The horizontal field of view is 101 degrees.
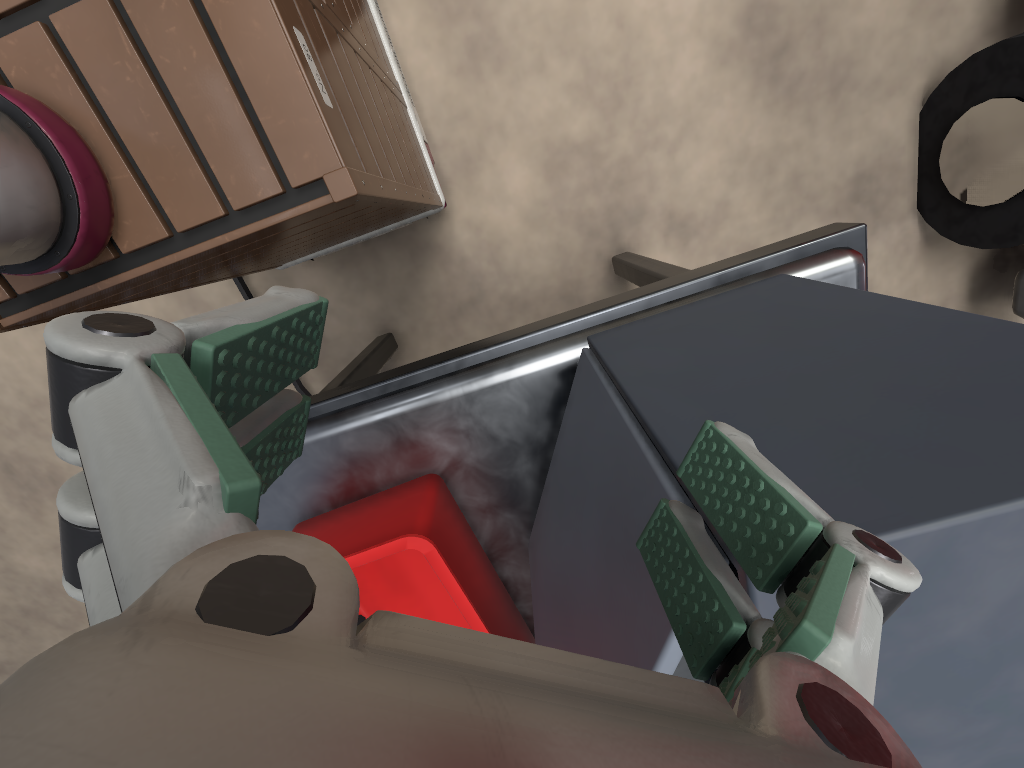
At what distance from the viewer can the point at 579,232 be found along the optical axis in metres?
1.29

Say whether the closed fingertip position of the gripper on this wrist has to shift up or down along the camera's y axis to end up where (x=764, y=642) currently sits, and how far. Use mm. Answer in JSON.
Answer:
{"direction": "down", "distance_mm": 26}

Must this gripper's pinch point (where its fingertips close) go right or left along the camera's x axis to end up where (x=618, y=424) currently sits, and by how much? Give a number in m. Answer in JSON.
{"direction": "right", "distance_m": 0.082}

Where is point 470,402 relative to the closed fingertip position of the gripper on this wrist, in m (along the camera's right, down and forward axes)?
(-0.047, 0.006, 0.377)

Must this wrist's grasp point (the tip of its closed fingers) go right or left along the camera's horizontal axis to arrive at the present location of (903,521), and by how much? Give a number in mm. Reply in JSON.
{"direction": "right", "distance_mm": 151}

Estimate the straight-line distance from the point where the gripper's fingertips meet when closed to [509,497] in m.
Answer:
0.45

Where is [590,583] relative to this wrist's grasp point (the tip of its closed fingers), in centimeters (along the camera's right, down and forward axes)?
(6.1, 13.1, 18.1)

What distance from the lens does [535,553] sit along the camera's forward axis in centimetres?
50.9

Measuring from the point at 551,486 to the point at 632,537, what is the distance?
0.782 ft

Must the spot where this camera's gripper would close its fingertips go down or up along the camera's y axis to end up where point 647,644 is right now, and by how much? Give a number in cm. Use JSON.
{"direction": "down", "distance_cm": 11.7}

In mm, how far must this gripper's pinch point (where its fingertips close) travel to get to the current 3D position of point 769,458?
158

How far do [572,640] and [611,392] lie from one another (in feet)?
0.64

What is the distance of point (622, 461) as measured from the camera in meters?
0.29

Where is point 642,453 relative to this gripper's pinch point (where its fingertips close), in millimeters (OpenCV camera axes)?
(84, 27, 134)

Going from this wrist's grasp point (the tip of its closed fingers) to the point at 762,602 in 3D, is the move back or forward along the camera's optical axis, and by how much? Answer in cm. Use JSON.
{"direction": "forward", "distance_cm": 3.9}

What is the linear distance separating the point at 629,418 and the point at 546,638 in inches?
9.50

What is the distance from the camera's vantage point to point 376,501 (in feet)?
1.73

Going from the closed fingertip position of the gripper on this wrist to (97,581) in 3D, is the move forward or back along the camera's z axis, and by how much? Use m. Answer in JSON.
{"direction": "back", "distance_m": 0.063}

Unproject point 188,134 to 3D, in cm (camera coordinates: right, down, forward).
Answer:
(-34.0, -26.2, 44.2)

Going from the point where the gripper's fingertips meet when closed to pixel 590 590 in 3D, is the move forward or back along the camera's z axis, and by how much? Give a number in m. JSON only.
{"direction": "forward", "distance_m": 0.179}
